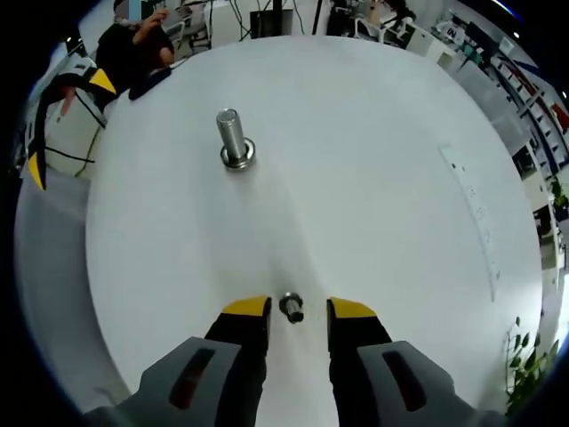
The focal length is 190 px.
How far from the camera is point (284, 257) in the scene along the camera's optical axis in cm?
16.7

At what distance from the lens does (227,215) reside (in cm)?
17.5

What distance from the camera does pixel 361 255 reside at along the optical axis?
0.17 meters

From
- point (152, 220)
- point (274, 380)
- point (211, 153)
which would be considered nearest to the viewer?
point (274, 380)

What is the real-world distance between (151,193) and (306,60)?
1.166 feet

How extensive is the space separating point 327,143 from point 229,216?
0.449 ft

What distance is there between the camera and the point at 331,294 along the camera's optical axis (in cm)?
15.9

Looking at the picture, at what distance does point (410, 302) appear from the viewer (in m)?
0.16

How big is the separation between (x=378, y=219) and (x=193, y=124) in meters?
0.26

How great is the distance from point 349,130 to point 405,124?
114 millimetres

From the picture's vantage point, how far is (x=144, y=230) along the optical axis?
16.3cm

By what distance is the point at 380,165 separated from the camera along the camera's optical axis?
20.4 centimetres

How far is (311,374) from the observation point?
133 mm

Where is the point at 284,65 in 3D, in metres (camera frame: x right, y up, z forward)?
(-0.013, 0.279, 0.262)

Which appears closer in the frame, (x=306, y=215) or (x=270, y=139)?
(x=306, y=215)

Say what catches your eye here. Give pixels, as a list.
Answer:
- small bolt (292,307)

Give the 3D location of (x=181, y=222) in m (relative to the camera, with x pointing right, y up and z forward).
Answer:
(-0.111, -0.005, 0.170)

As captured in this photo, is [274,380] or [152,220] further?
[152,220]
